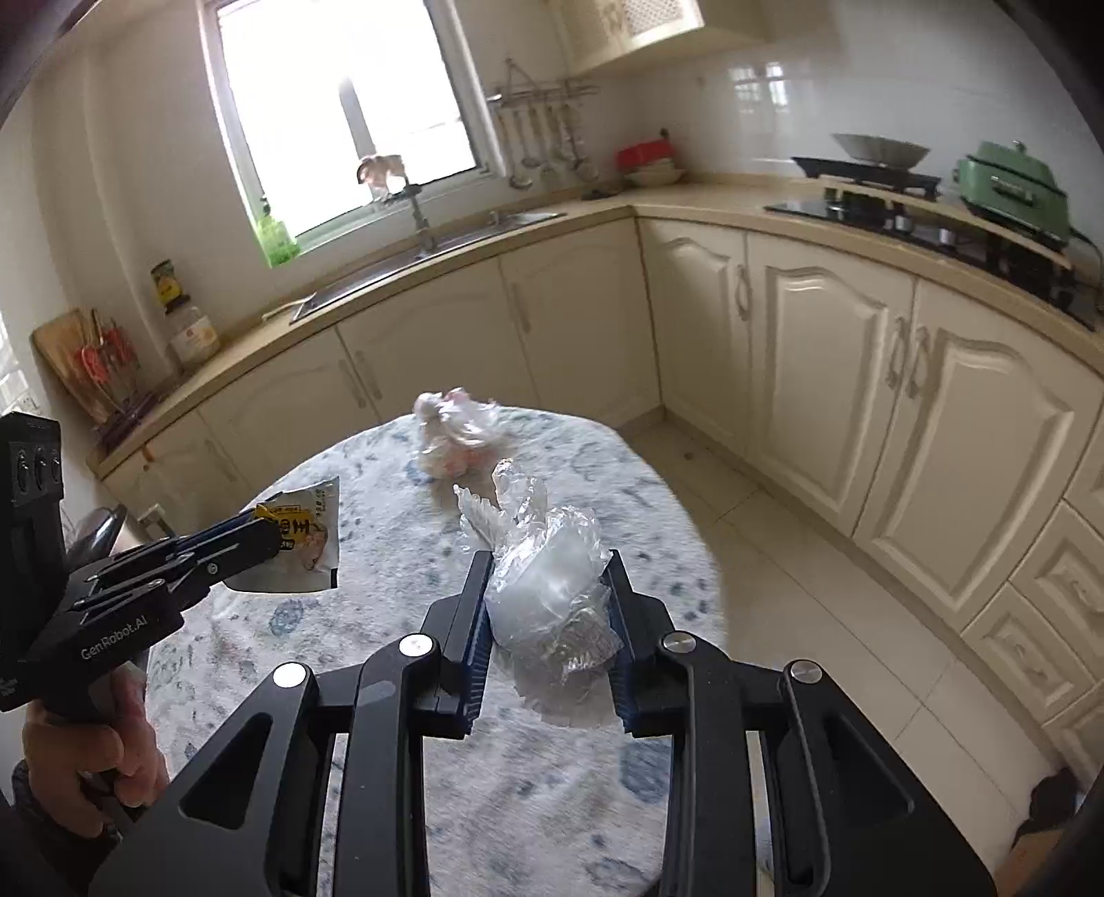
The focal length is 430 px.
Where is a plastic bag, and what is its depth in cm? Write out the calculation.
Position in the image: (546, 599)
Endpoints: (488, 611), (600, 577)
Size in pixels = √((600 − 488)² + (611 − 577)²) = 117 px
Actual size ≈ 2.8 cm
Distance from the camera = focal length × actual size / size in pixels = 430 × 2.8 / 117 = 10.3 cm
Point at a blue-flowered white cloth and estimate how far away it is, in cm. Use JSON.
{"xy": [535, 808], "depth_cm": 15.7}
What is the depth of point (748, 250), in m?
0.739
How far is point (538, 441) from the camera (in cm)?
39.1
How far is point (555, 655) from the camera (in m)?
0.095
